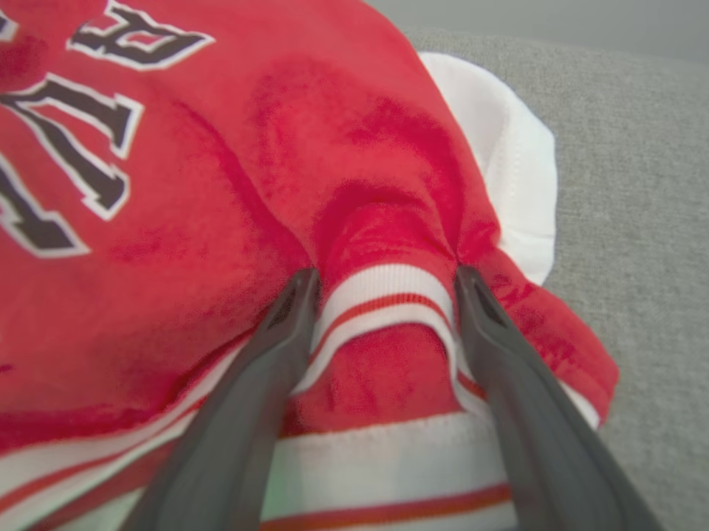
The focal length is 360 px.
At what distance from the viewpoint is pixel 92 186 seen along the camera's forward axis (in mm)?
97

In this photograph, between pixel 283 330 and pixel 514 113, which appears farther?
pixel 514 113

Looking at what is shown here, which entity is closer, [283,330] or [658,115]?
[283,330]

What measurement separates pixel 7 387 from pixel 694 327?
158 mm

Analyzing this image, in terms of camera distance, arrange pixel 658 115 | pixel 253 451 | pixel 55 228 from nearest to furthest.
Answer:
pixel 253 451
pixel 55 228
pixel 658 115

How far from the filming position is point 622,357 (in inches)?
3.19

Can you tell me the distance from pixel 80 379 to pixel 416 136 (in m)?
0.098

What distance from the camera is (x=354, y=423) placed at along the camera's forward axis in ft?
0.257

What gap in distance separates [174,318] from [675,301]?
0.125 m

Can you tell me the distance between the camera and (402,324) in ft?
0.258

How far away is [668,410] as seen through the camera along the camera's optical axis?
0.244 feet

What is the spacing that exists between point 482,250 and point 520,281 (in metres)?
0.013

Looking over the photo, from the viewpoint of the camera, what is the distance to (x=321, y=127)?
9.8 centimetres

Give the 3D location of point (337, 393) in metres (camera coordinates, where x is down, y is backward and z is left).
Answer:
(0.028, -0.080, 0.003)

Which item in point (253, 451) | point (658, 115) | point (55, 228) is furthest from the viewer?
point (658, 115)

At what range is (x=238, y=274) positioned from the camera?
92 millimetres

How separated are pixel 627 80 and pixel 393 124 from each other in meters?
0.106

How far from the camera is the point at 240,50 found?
11.0 centimetres

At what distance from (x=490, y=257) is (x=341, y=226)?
0.040 m

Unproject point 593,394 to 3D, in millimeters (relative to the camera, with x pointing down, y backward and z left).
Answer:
(29, -75, -53)

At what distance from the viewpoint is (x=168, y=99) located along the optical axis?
0.351 feet

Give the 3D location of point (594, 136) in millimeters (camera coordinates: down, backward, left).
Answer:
(-45, -113, -83)

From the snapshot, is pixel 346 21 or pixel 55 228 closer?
pixel 55 228
